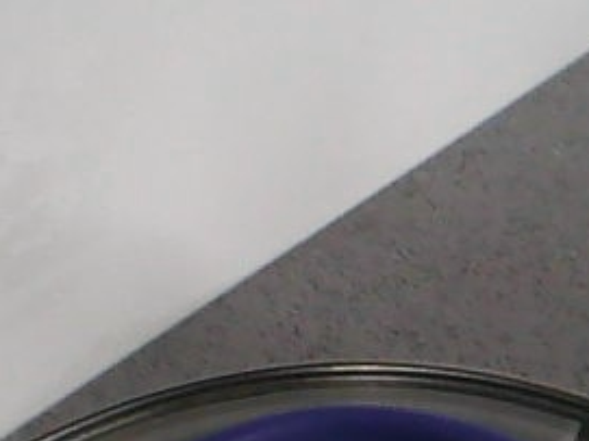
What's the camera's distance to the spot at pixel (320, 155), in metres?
About 0.466 metres.
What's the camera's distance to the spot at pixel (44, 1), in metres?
About 0.346 metres.
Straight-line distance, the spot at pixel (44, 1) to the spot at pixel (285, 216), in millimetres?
About 157 millimetres.
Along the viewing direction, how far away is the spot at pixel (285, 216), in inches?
About 18.4 inches.
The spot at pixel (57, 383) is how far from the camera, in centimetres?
About 41.2 centimetres.
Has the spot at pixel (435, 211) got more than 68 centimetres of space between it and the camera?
No.
